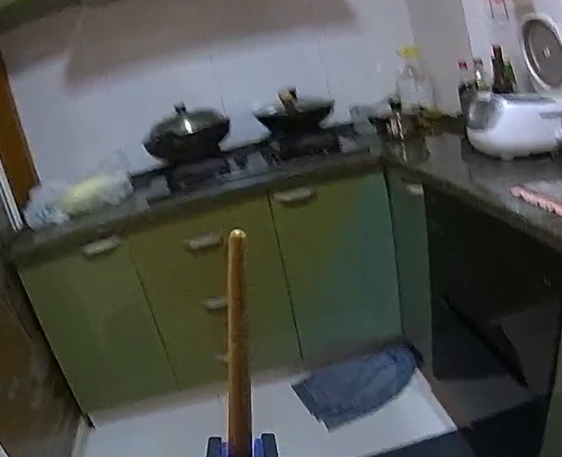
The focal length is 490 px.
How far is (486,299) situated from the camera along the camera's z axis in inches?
43.15

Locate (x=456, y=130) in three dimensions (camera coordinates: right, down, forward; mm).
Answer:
(657, -392, 1745)

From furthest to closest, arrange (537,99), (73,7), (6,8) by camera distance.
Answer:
(73,7)
(6,8)
(537,99)

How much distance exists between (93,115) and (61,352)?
3.169 ft

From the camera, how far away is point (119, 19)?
180.2 centimetres

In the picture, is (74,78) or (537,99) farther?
(74,78)

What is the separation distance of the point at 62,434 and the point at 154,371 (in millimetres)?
411

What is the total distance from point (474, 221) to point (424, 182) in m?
0.257

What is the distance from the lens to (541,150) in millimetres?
1214

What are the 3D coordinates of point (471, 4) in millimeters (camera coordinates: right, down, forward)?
(700, -855, 1573)

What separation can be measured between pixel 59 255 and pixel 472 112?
1352mm

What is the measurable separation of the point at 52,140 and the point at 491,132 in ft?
5.381

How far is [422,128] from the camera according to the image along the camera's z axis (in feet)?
5.870

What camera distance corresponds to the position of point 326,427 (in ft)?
5.018

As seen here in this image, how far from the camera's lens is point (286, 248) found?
1620mm

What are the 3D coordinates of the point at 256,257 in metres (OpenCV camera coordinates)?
(-0.079, 0.094, 1.608)

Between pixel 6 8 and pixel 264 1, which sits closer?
pixel 6 8

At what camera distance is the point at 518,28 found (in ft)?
4.352

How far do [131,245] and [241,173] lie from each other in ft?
1.414

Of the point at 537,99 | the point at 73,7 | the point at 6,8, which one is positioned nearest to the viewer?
the point at 537,99

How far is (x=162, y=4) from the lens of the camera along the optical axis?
1.816 meters

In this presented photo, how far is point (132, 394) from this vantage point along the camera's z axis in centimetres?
169.6

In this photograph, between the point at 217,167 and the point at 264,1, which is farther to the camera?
the point at 264,1
